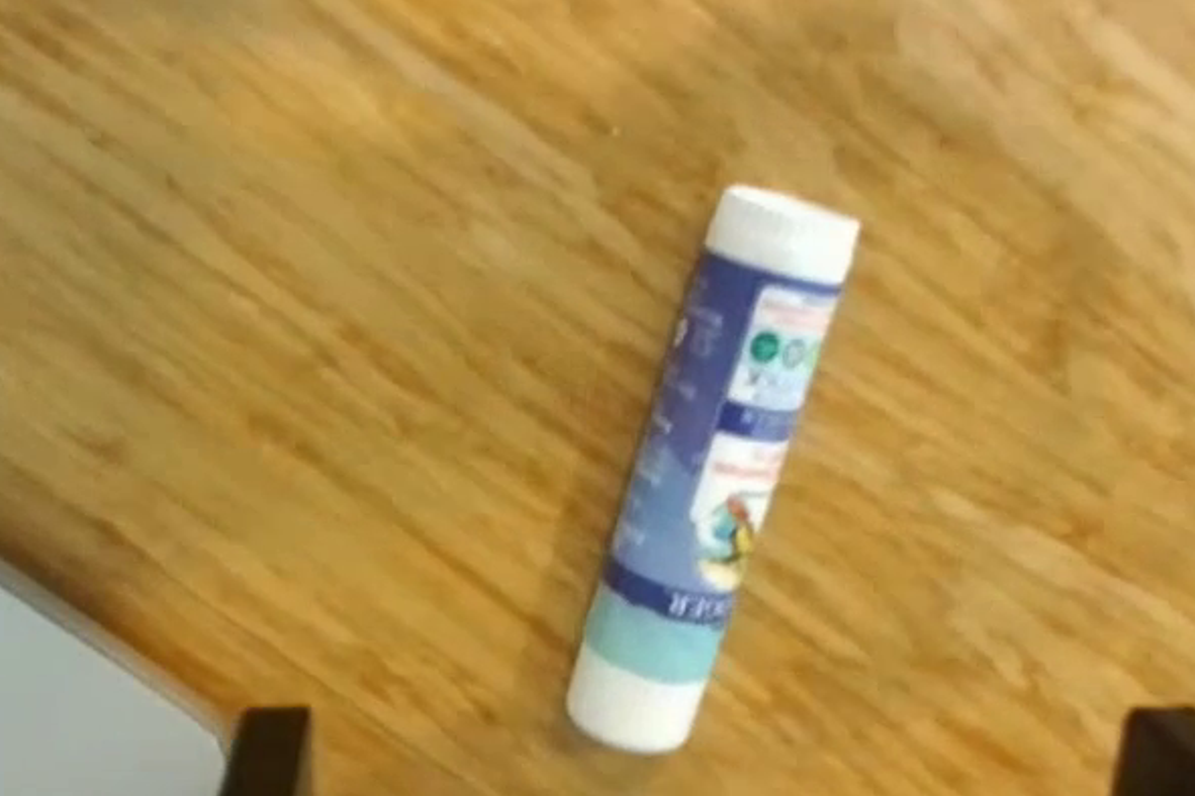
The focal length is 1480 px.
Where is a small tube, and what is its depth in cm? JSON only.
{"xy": [712, 453], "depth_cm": 25.0}
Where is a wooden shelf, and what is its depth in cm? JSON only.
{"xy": [1052, 332], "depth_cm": 24.7}
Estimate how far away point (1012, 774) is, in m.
0.275
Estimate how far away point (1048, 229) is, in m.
0.242
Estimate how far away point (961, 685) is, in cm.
27.1
